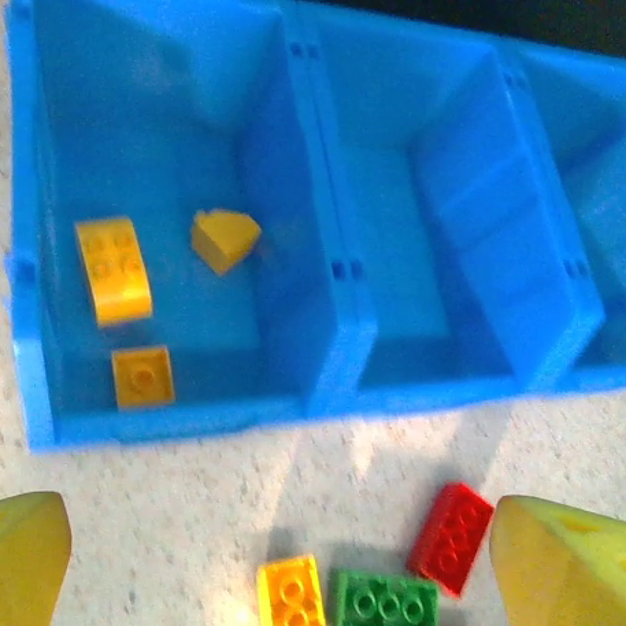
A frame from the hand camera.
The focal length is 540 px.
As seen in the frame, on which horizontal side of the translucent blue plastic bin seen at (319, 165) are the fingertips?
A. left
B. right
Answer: A. left
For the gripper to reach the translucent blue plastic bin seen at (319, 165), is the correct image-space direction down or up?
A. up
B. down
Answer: A. up
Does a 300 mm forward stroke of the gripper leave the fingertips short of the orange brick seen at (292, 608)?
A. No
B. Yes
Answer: A. No
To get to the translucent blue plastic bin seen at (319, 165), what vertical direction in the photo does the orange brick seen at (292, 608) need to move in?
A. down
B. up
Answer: B. up
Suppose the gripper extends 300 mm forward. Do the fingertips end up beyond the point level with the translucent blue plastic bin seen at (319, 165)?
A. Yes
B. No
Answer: A. Yes
